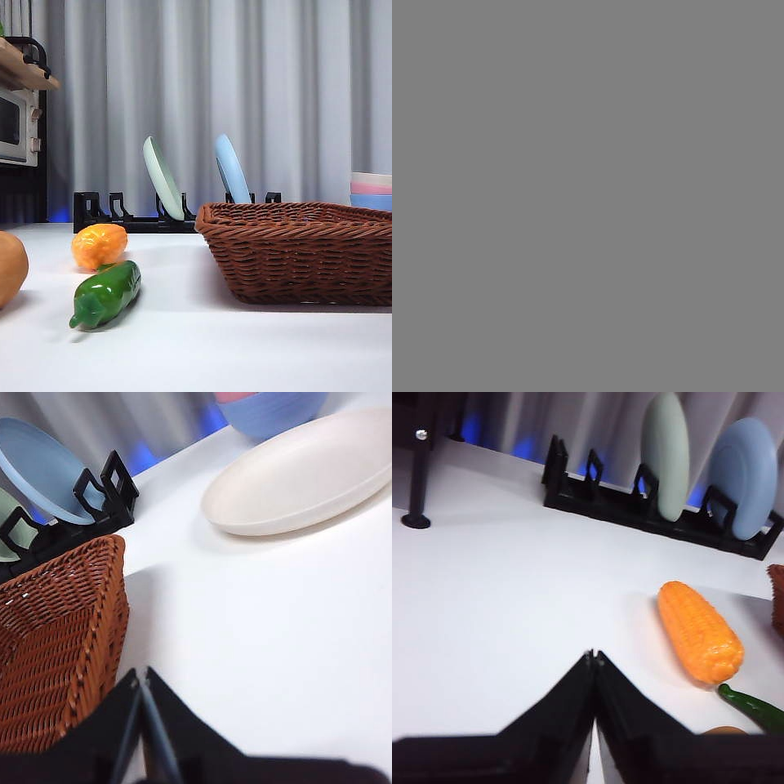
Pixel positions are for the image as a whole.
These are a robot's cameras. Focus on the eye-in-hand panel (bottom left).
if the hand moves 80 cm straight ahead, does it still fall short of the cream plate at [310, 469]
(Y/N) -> N
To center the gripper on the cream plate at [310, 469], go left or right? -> For the cream plate at [310, 469], it's right.
